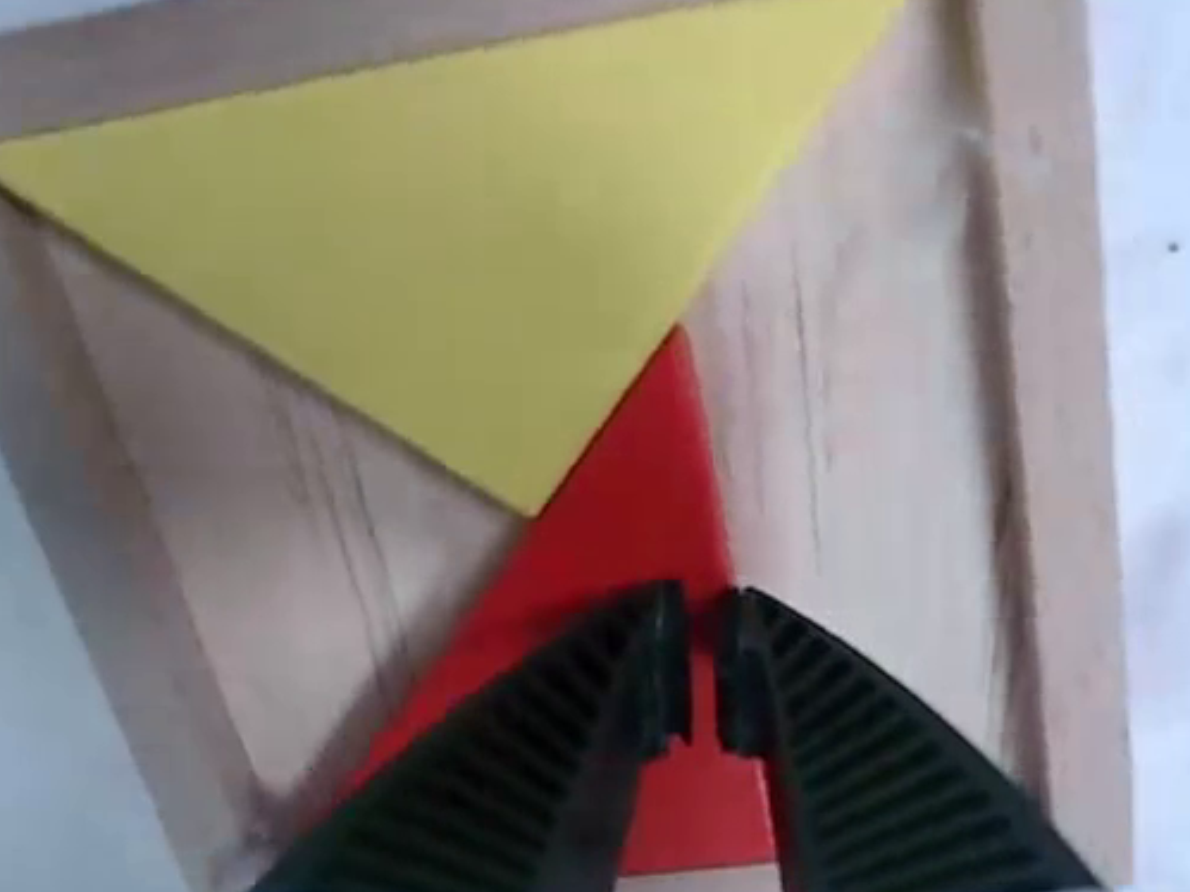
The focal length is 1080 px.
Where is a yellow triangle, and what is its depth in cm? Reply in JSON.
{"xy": [478, 254], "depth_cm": 12.4}
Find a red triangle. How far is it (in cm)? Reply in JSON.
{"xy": [642, 513], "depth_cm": 13.4}
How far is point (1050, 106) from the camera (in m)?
0.122
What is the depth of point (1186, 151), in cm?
12.3
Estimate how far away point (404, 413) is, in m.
0.130
